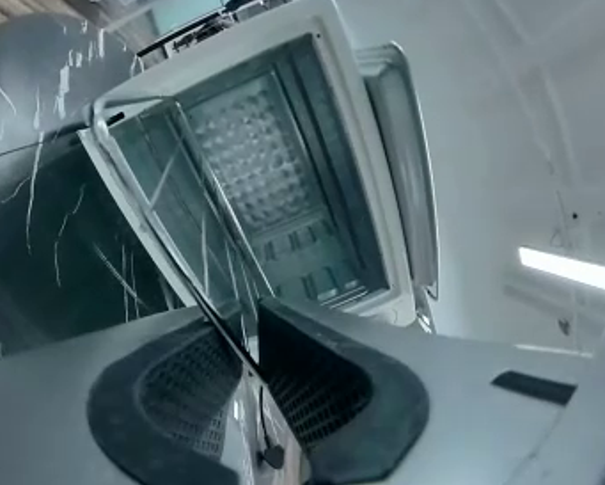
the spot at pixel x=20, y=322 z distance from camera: 10 cm
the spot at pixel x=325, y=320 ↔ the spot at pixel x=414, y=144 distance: 18 cm
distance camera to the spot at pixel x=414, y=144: 21 cm
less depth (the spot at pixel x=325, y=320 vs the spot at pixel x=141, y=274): The spot at pixel x=325, y=320
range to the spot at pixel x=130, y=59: 33 cm
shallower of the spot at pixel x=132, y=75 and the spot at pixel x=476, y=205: The spot at pixel x=132, y=75
